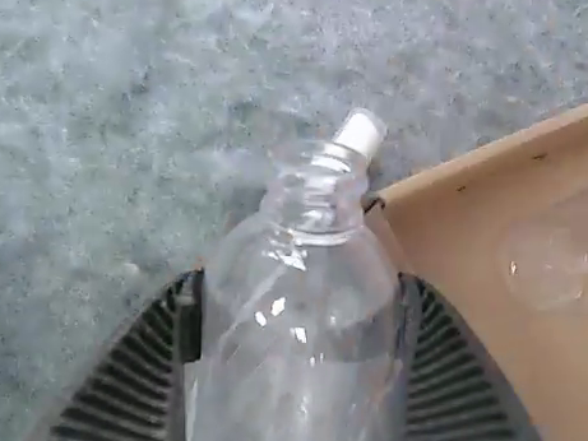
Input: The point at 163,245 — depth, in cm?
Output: 22.6
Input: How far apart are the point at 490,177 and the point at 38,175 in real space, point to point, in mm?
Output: 179
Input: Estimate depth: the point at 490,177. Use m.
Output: 0.230
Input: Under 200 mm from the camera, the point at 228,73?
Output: No.
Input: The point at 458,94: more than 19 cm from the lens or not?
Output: Yes.
